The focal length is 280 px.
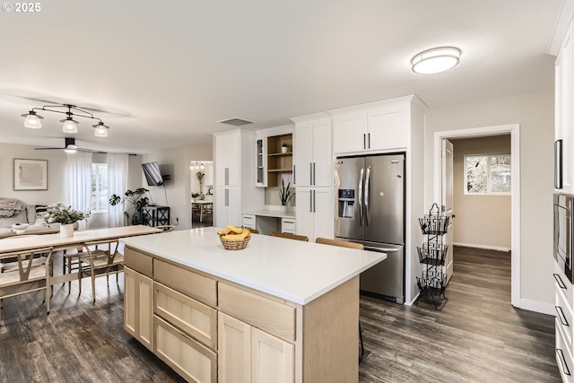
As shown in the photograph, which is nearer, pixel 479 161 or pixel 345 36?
pixel 345 36

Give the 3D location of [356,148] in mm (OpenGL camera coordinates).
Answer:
(901, 558, -3668)

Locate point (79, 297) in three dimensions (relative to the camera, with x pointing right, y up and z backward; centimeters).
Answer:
(-257, -131, -350)

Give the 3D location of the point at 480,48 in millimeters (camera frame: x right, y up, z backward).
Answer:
(1445, 1066, -2115)

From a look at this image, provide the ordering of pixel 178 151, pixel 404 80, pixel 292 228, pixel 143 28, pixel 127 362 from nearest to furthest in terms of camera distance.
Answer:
pixel 143 28 → pixel 127 362 → pixel 404 80 → pixel 292 228 → pixel 178 151

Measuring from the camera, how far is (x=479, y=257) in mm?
5387

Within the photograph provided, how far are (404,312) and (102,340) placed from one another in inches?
119

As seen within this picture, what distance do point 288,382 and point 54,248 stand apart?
325 cm

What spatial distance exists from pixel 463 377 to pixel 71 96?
4578 mm

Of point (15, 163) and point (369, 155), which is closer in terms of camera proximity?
point (369, 155)

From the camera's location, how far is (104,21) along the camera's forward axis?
1758 millimetres

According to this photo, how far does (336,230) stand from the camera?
152 inches

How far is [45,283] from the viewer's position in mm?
3133

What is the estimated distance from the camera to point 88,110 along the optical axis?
385 centimetres

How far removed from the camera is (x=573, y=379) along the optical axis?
1.61 metres

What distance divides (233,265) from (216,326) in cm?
36

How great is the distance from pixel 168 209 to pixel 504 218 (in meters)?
8.38

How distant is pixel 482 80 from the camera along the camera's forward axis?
2.72 metres

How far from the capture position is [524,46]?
2072 mm

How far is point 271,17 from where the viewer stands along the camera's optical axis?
5.62 feet

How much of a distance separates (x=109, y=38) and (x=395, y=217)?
10.5 ft

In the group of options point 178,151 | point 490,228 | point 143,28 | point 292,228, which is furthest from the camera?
point 178,151

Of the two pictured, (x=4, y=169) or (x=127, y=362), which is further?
(x=4, y=169)
